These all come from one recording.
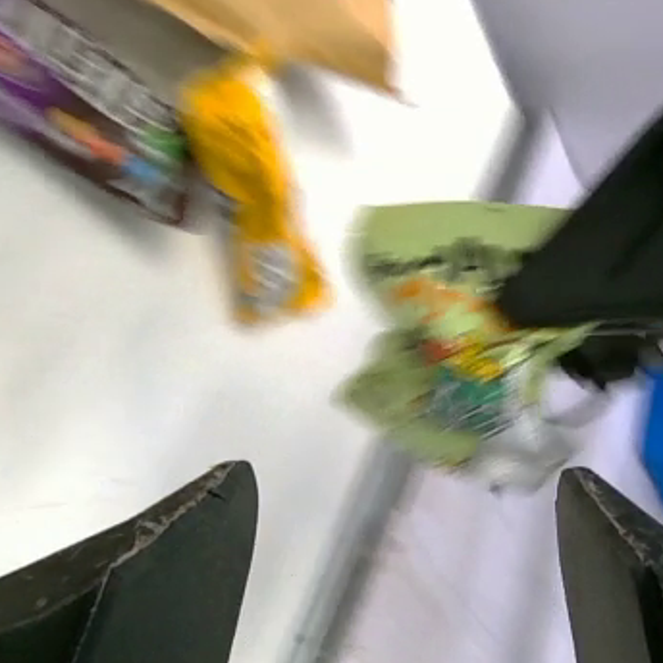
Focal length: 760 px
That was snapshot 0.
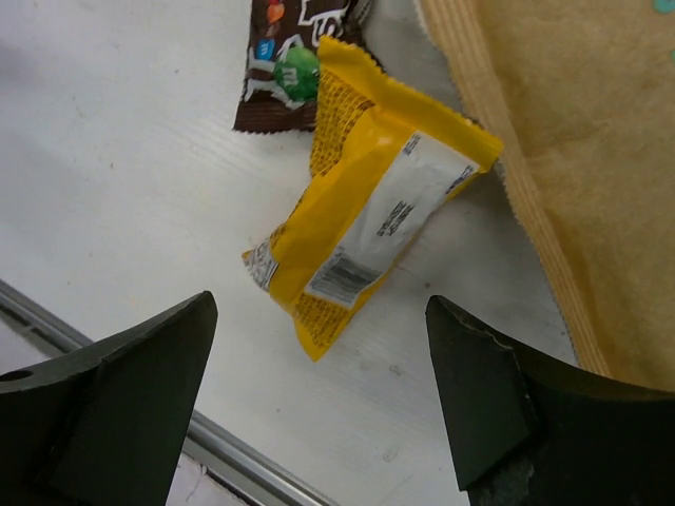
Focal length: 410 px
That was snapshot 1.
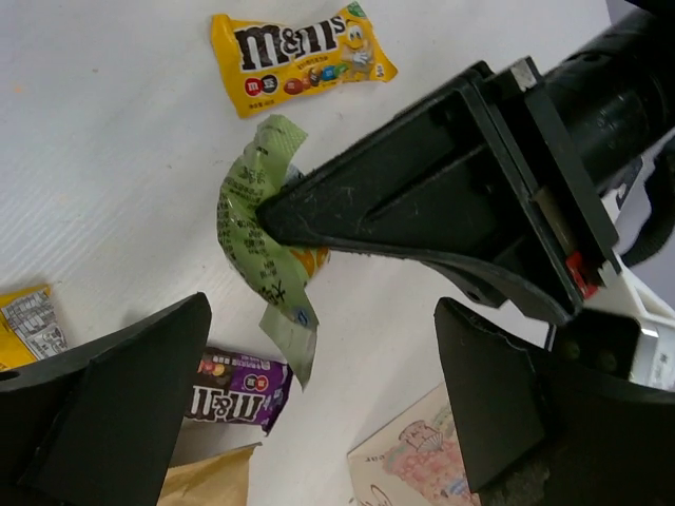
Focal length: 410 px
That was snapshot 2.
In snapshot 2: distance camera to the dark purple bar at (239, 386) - 30.4 cm
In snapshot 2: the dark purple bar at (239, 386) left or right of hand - left
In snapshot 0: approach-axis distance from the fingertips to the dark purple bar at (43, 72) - 18.3 cm
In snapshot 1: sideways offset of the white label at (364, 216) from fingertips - 1.5 cm to the right
